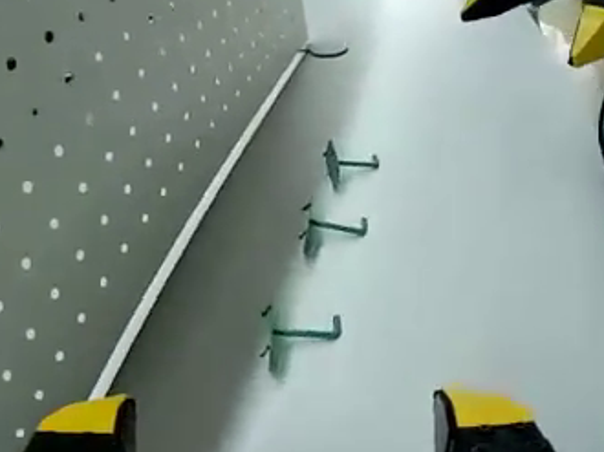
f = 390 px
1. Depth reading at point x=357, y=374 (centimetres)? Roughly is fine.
20
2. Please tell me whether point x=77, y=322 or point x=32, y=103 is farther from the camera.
point x=77, y=322
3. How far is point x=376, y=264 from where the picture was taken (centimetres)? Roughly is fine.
25
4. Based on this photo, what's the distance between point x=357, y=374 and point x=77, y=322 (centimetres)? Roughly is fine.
16
